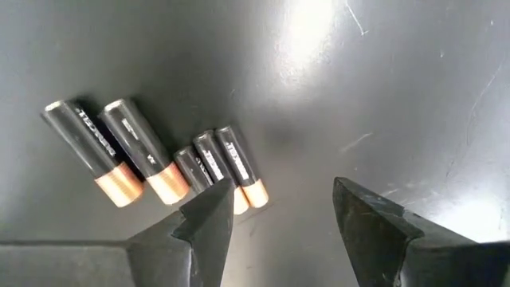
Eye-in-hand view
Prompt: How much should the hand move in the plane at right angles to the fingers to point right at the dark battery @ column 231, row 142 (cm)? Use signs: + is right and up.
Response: -2.3, +1.4

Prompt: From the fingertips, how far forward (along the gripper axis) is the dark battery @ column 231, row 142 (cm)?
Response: 1.8

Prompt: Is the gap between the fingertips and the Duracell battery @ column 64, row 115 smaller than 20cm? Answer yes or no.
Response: Yes

